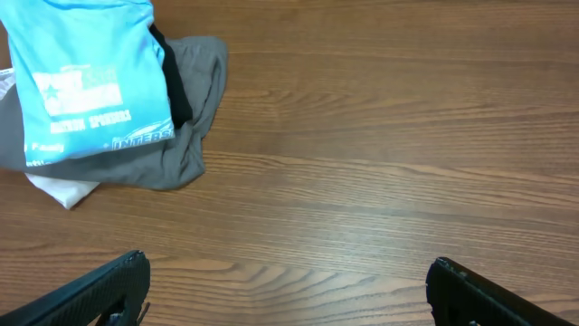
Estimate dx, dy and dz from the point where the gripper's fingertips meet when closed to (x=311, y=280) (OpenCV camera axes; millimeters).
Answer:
(28, 116, 282)

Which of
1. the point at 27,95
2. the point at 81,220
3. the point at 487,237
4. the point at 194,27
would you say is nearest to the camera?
the point at 27,95

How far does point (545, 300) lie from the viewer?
0.359 metres

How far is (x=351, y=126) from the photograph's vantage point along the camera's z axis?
0.471m

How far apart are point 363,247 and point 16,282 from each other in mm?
462

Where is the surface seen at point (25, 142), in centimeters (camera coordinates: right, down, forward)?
(-30.5, -2.5, 33.5)

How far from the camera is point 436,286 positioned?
0.091m

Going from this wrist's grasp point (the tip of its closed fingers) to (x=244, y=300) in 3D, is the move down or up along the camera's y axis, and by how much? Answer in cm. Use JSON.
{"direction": "down", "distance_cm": 13.8}

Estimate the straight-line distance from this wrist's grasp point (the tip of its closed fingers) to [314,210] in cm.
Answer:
32.3

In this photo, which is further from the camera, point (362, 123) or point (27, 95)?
point (362, 123)

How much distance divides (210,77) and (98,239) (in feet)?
0.955

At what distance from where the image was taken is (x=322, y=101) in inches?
19.36

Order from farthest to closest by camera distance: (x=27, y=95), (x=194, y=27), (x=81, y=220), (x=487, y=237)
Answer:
(x=194, y=27)
(x=81, y=220)
(x=487, y=237)
(x=27, y=95)

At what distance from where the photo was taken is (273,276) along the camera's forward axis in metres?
0.381

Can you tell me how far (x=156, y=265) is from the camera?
0.390 m

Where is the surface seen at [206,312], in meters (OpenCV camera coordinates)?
(-0.105, 0.186, 0.365)

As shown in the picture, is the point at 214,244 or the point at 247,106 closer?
the point at 214,244

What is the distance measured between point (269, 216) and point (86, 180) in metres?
0.258

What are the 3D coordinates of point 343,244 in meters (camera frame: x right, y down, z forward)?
(0.071, 0.108, 0.395)

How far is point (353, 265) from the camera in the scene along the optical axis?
0.384 meters

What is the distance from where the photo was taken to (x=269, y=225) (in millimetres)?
409

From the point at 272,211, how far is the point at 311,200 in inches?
2.26

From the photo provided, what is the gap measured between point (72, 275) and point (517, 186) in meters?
0.631

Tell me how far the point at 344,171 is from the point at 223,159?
0.603 feet

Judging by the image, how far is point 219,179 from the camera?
43.9 cm

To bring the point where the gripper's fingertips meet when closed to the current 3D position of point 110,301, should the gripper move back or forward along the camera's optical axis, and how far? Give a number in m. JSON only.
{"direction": "back", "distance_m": 0.019}

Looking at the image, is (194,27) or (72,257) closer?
(72,257)
